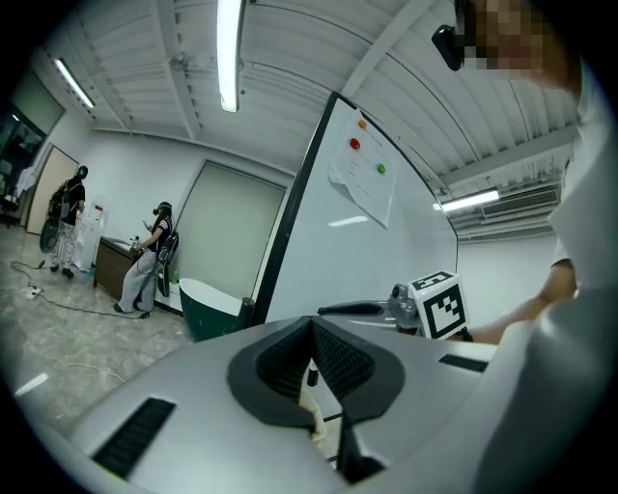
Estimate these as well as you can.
Prompt: For this image, determine the depth of pixel (411,176). [m] Number only.
Response: 0.452

Prompt: For this image, determine the depth of pixel (187,195). [m] Number only.
Response: 1.912

Prompt: For this image, determine the depth of pixel (404,320). [m] Number only.
Response: 0.142

Prompt: For this image, determine the depth of pixel (294,223). [m] Number only.
Response: 0.237

Prompt: For this image, determine the depth of pixel (272,204). [m] Number only.
Response: 2.472

Prompt: For this image, determine the depth of pixel (241,156). [m] Number only.
Response: 2.175

Prompt: i need the depth for pixel (336,224)
[m] Number only.
Response: 0.274

